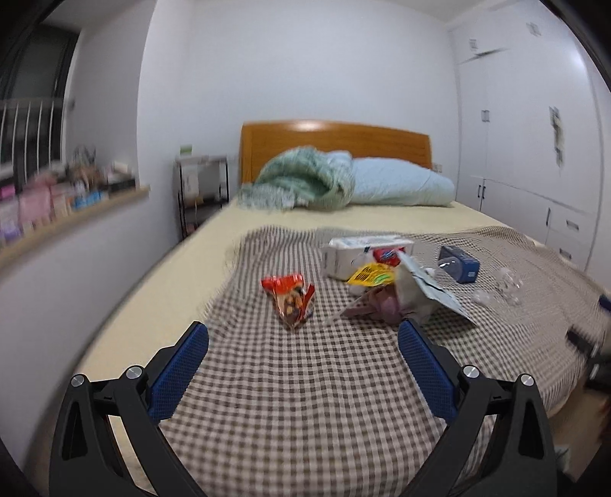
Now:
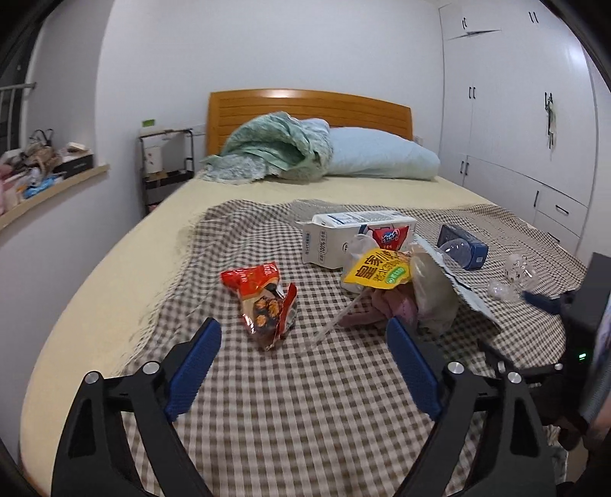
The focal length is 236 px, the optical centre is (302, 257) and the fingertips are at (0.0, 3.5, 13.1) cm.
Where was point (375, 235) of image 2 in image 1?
[375, 254]
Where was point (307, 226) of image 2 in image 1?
[325, 247]
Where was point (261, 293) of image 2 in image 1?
[290, 292]
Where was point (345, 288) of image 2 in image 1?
[352, 292]
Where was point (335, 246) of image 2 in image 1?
[345, 262]
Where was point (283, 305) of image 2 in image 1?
[304, 299]
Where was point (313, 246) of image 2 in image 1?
[329, 262]
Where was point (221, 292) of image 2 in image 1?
[260, 292]
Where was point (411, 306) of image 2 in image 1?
[394, 301]
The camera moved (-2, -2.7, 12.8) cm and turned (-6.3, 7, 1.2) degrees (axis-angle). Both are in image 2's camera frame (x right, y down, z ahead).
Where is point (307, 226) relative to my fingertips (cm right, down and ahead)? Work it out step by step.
Same point in image 1: (325, 247)
Lens distortion: small
With the camera's turn undone = (325, 247) rotated by (6.3, -7, -1.2) degrees = (296, 221)
Shift in x = 296 - 307 = -11 px
Pixels from centre = 296 - 302 = -6 px
Depth = (focal length · move right - pixels from centre · move ahead) / shift = (236 · (-2) - (-6) · 12.8) / (-11) = (-472 - (-76.8)) / (-11) = -395.2 / (-11) = 35.9 cm
Right of the camera = (x - centre x) · depth / focal length = (307 - 302) · 35.9 / 236 = 0.8 cm
Down from the camera = (y - centre y) · depth / focal length = (226 - 257) · 35.9 / 236 = -4.7 cm
Offset = (right, down, depth) - fingertips = (0.8, -4.7, 35.9) - (0.0, 3.5, 13.1) = (0.8, -8.2, 22.8) cm
Is that point where the fingertips would close? no
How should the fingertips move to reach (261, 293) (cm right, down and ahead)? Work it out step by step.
Same point in image 1: (290, 292)
Lens distortion: small
With the camera's turn undone = (290, 292) rotated by (6.3, -7, -1.2) degrees = (261, 267)
Shift in y = 267 - 293 = -26 px
Pixels from centre = 267 - 257 = 10 px
Depth = (focal length · move down - pixels from centre · move ahead) / shift = (236 · (-2.7) - 10 · 12.8) / (-26) = (-637.2 - 128) / (-26) = -765.2 / (-26) = 29.4 cm
Right of the camera = (x - centre x) · depth / focal length = (261 - 302) · 29.4 / 236 = -5.1 cm
Down from the camera = (y - centre y) · depth / focal length = (293 - 257) · 29.4 / 236 = 4.5 cm
Offset = (right, down, depth) - fingertips = (-5.1, 4.5, 29.4) - (0.0, 3.5, 13.1) = (-5.1, 1.0, 16.3) cm
Is that point where the fingertips would close? no
